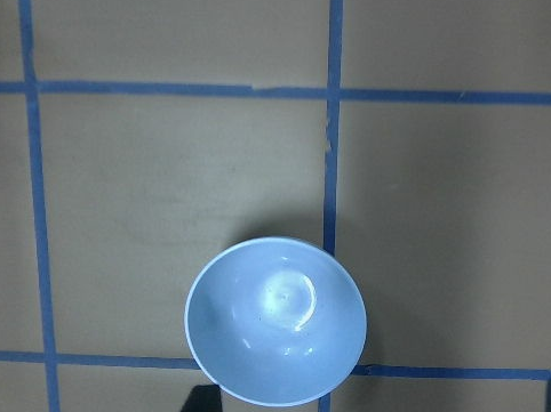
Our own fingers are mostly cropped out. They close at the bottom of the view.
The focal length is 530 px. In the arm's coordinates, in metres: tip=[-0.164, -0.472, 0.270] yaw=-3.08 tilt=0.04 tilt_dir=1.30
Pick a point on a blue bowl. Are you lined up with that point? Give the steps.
Blue bowl: pixel (276, 315)
Going straight down, the gripper lands at: (360, 222)
Offset right in the picture ≈ -0.074 m
Offset up in the picture ≈ -0.080 m
Picture right, in the arm's axes = (cos(yaw), sin(yaw)) = (cos(-3.08), sin(-3.08)) = (-0.998, -0.062)
Picture up, in the arm's axes = (-sin(yaw), cos(yaw)) = (0.062, -0.998)
Move = offset right × picture right + offset up × picture up = -0.074 × (-0.998, -0.062) + (-0.080) × (0.062, -0.998) = (0.069, 0.084) m
Target = tip + move = (-0.164, -0.472) + (0.069, 0.084) = (-0.095, -0.388) m
Distance to move = √(0.069² + 0.084²) = 0.109 m
Lined up (within 0.02 m)? 0.109 ≥ 0.02, so no
